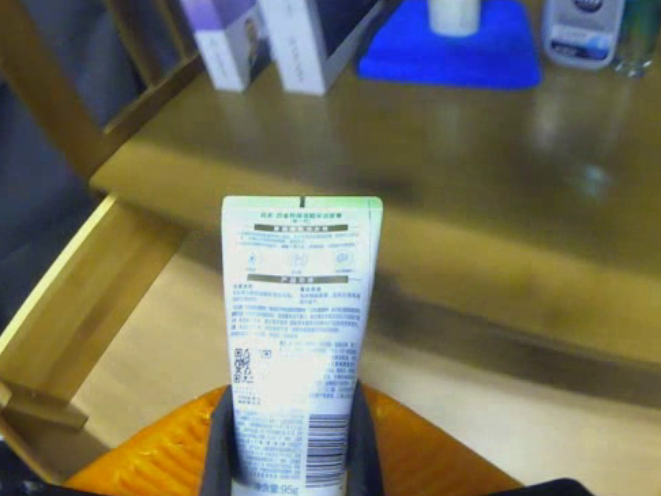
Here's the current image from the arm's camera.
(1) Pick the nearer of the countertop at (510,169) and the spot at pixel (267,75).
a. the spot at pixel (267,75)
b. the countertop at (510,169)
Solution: b
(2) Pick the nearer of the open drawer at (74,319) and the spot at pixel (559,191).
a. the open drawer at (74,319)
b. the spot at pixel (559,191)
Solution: b
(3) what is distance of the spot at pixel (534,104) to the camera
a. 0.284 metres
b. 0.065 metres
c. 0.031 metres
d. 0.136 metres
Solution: a
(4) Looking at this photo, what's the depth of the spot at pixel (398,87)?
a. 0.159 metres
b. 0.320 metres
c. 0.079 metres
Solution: b
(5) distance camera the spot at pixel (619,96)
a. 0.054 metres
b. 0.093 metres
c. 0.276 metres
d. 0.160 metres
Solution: c
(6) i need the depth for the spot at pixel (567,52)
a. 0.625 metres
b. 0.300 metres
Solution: b
